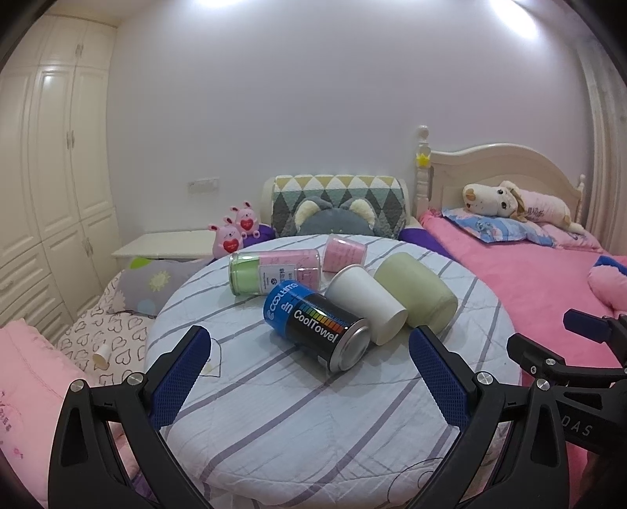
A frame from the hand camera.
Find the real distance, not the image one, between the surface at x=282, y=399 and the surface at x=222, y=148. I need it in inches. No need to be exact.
56 inches
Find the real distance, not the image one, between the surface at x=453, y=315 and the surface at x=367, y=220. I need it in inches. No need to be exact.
33 inches
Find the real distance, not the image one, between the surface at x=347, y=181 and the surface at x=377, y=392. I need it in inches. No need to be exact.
44 inches
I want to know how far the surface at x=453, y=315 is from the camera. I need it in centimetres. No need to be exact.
26 centimetres
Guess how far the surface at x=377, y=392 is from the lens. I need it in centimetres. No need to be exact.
20 centimetres
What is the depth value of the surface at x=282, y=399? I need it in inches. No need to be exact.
8 inches
